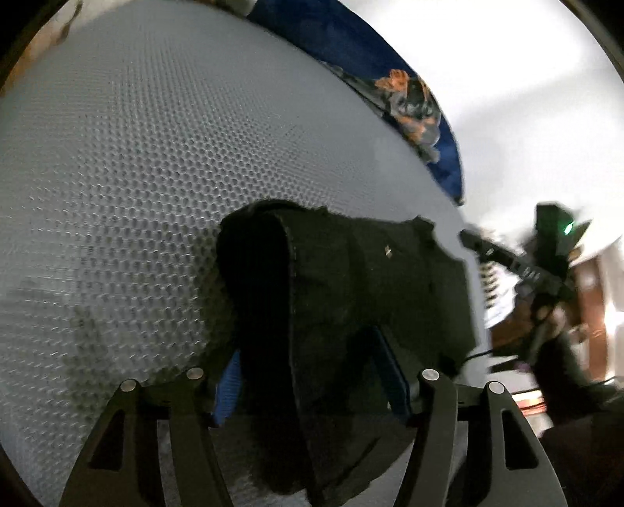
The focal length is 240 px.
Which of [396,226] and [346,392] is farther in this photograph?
[396,226]

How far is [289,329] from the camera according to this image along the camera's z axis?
0.09m

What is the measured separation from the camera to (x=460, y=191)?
2.253 feet

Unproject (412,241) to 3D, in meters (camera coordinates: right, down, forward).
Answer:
(0.123, -0.028, 0.278)

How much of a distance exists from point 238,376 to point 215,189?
107 mm

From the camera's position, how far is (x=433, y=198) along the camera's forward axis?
505mm

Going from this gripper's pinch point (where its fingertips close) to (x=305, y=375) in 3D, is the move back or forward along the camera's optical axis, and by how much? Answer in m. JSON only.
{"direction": "back", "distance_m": 0.038}

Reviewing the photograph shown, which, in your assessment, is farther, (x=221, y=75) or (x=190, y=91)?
(x=221, y=75)

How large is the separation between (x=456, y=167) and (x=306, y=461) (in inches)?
29.47

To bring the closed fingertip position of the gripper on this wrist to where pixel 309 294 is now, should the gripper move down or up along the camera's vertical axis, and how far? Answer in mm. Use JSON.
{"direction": "up", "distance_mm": 22}

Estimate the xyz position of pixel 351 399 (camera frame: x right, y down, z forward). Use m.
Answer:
(0.020, 0.069, 0.108)

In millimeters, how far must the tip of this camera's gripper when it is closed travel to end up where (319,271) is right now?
42

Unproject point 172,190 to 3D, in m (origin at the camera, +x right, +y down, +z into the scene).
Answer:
(-0.078, -0.041, 0.114)

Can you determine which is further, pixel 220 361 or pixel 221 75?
pixel 221 75

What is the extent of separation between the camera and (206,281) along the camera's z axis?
4.62 inches

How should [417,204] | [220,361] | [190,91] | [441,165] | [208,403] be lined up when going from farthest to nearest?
1. [441,165]
2. [417,204]
3. [190,91]
4. [220,361]
5. [208,403]

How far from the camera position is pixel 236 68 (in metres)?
0.17

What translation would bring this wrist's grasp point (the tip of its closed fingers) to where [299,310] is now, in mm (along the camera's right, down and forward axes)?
(-5, -16, -35)

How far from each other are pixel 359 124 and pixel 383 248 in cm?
25.2

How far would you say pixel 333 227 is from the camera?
0.392 feet

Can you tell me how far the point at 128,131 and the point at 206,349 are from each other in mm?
136

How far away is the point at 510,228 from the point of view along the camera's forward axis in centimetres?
110.4

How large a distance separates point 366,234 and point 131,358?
153mm

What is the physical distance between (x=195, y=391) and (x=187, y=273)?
2.52 inches

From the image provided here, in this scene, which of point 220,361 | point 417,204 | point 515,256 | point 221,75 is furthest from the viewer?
point 417,204

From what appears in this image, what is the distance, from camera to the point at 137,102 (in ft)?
0.33

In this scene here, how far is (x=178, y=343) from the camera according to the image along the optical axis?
0.322 feet
